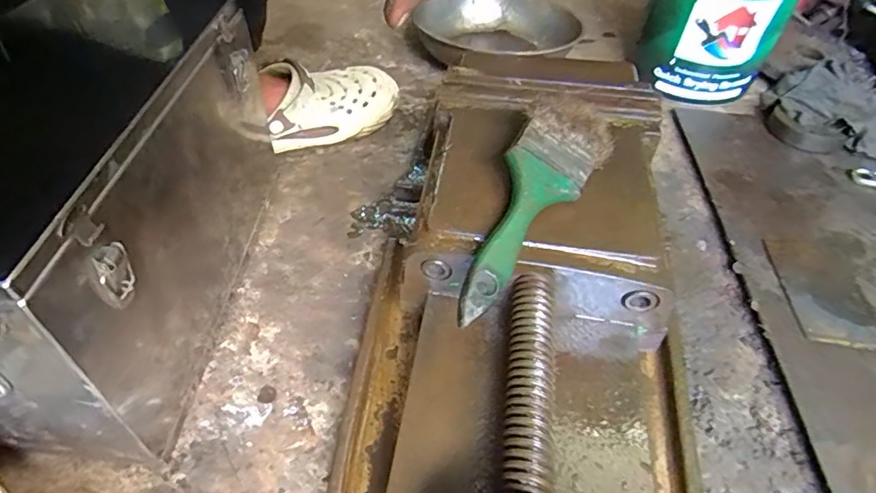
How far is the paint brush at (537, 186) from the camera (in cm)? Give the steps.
Edge pixels: (604, 119), (457, 321)
Physical size across the view ~ 17.7 cm
Size in pixels = sqrt((604 - 457)**2 + (321 - 119)**2) = 250 px
Focal length ~ 530 px
Distance = focal length * physical size / size in pixels = 530 * 17.7 / 250 = 37.5 cm
